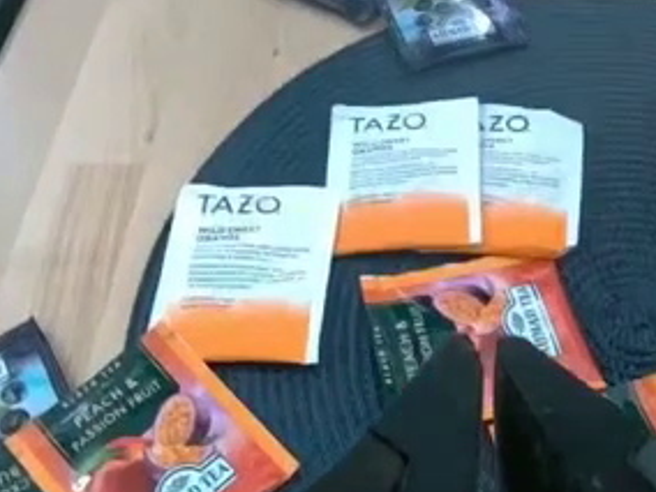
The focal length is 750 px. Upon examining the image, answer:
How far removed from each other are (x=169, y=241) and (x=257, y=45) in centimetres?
12.2

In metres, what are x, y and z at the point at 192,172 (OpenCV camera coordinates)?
(-0.058, -0.032, 0.338)

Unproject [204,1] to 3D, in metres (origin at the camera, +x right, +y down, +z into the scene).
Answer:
(-0.063, -0.129, 0.406)

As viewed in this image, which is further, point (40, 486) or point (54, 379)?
point (54, 379)

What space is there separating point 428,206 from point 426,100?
67mm

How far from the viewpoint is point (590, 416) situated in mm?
76

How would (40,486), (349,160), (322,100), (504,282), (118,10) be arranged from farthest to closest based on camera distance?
(118,10) → (322,100) → (349,160) → (504,282) → (40,486)

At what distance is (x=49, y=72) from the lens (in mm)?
386

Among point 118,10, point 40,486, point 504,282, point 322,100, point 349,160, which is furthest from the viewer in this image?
point 118,10

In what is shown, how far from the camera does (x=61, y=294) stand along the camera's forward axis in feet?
1.014

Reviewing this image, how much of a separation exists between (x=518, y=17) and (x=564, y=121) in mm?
75

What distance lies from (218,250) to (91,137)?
98 mm

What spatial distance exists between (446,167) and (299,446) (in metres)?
0.129

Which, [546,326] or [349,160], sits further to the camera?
[349,160]

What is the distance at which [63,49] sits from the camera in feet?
1.299

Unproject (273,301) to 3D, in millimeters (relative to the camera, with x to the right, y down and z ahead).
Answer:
(-19, 21, 287)

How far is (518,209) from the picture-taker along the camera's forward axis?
0.294 meters

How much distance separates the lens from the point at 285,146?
33.6 cm

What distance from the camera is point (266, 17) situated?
1.290ft

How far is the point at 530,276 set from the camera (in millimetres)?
280

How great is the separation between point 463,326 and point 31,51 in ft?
0.874

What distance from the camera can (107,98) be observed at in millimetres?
372

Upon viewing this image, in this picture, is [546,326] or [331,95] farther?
[331,95]
